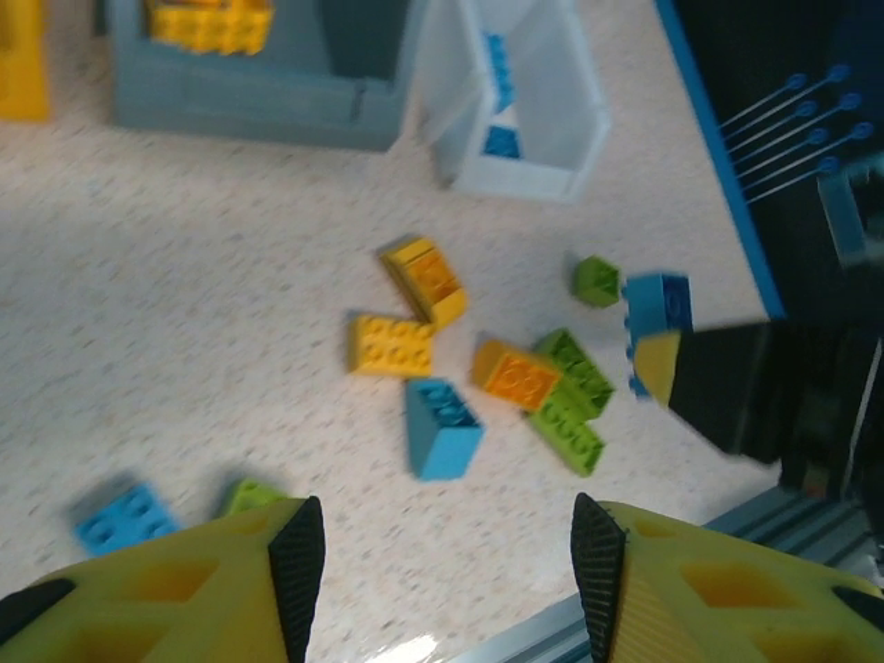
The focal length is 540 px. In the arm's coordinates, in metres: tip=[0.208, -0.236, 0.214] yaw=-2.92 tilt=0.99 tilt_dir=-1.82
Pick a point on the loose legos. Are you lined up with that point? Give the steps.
Loose legos: pixel (442, 430)
Going straight down, the gripper lands at: (208, 531)
Gap right in the image: about 0.106 m
Gap up in the image: about 0.053 m
Image right, in the arm's axes = (cos(yaw), sin(yaw)) = (cos(-2.92), sin(-2.92)) = (-0.976, -0.220)
Image up, in the arm's axes = (-sin(yaw), cos(yaw)) = (0.220, -0.976)
Move = gap right * image right + gap up * image up = 0.106 * (-0.976, -0.220) + 0.053 * (0.220, -0.976) = (-0.092, -0.075) m
New position = tip + move = (0.208, -0.236) + (-0.092, -0.075) = (0.116, -0.311) m
Length of the move = sqrt((-0.092)^2 + (-0.075)^2) = 0.119 m
Lined up (within 0.02 m)? 0.119 >= 0.02, so no
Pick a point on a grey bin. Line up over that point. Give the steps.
Grey bin: pixel (256, 97)
Going straight down, the gripper lands at: (208, 531)
Gap right in the image: about -0.020 m, ignoring height (the point only appears right of the landing spot because of the viewpoint)
Gap up in the image: about 0.208 m
Image right, in the arm's axes = (cos(yaw), sin(yaw)) = (cos(-2.92), sin(-2.92)) = (-0.976, -0.220)
Image up, in the arm's axes = (-sin(yaw), cos(yaw)) = (0.220, -0.976)
Move = gap right * image right + gap up * image up = -0.020 * (-0.976, -0.220) + 0.208 * (0.220, -0.976) = (0.065, -0.199) m
New position = tip + move = (0.208, -0.236) + (0.065, -0.199) = (0.273, -0.435) m
Length of the move = sqrt(0.065^2 + (-0.199)^2) = 0.209 m
Lined up already (within 0.02 m)? 0.209 >= 0.02, so no
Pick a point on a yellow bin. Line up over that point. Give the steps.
Yellow bin: pixel (21, 76)
Going straight down, the gripper lands at: (208, 531)
Gap right in the image: about -0.112 m
Gap up in the image: about 0.180 m
Image right, in the arm's axes = (cos(yaw), sin(yaw)) = (cos(-2.92), sin(-2.92)) = (-0.976, -0.220)
Image up, in the arm's axes = (-sin(yaw), cos(yaw)) = (0.220, -0.976)
Move = gap right * image right + gap up * image up = -0.112 * (-0.976, -0.220) + 0.180 * (0.220, -0.976) = (0.149, -0.151) m
New position = tip + move = (0.208, -0.236) + (0.149, -0.151) = (0.357, -0.387) m
Length of the move = sqrt(0.149^2 + (-0.151)^2) = 0.212 m
Lined up already (within 0.02 m)? 0.212 >= 0.02, so no
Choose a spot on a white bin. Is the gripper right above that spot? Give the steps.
White bin: pixel (532, 125)
Going straight down, the gripper lands at: (208, 531)
Gap right in the image: about 0.204 m
Gap up in the image: about 0.324 m
Image right, in the arm's axes = (cos(yaw), sin(yaw)) = (cos(-2.92), sin(-2.92)) = (-0.976, -0.220)
Image up, in the arm's axes = (-sin(yaw), cos(yaw)) = (0.220, -0.976)
Move = gap right * image right + gap up * image up = 0.204 * (-0.976, -0.220) + 0.324 * (0.220, -0.976) = (-0.128, -0.361) m
New position = tip + move = (0.208, -0.236) + (-0.128, -0.361) = (0.080, -0.597) m
Length of the move = sqrt((-0.128)^2 + (-0.361)^2) = 0.383 m
Lined up (within 0.02 m)? 0.383 >= 0.02, so no
